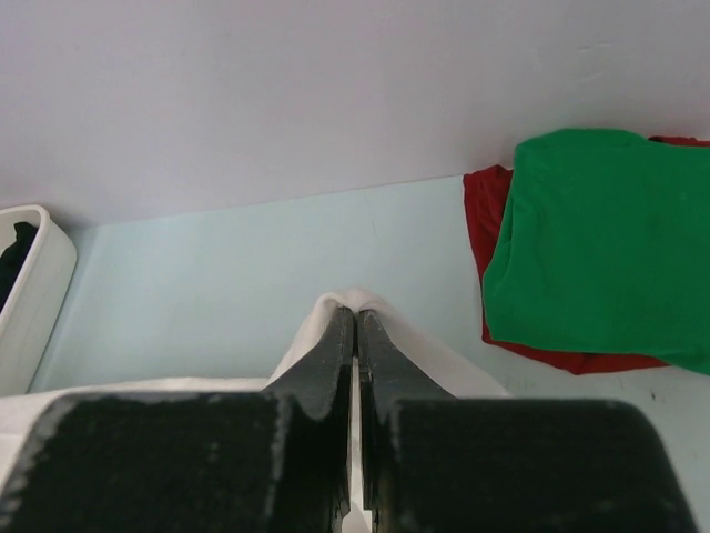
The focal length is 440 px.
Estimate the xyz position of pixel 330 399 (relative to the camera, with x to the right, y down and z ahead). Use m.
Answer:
(-0.005, 0.022, 0.075)

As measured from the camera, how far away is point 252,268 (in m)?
0.53

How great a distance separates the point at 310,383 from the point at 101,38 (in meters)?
0.42

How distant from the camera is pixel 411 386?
3.20 inches

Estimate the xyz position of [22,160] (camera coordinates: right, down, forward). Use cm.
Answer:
(-43.4, -14.0, 55.2)

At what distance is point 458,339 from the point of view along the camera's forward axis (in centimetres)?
39.5

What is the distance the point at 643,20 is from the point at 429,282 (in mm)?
266

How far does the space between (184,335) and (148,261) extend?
0.16 m

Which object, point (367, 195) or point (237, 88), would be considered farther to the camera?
point (367, 195)

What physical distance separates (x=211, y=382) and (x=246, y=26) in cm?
35.0

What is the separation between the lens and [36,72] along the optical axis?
16.38 inches

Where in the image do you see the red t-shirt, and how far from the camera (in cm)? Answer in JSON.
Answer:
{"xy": [488, 212], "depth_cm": 42.6}

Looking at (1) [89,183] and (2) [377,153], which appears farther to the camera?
(1) [89,183]

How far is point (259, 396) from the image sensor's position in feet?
0.11

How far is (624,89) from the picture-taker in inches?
14.35

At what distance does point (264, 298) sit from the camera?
1.653 ft

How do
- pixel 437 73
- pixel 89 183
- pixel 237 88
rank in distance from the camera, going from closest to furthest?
1. pixel 437 73
2. pixel 237 88
3. pixel 89 183

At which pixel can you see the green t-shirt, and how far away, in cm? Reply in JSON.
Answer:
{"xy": [599, 245], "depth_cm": 30.6}

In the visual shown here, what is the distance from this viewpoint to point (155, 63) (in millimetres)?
392
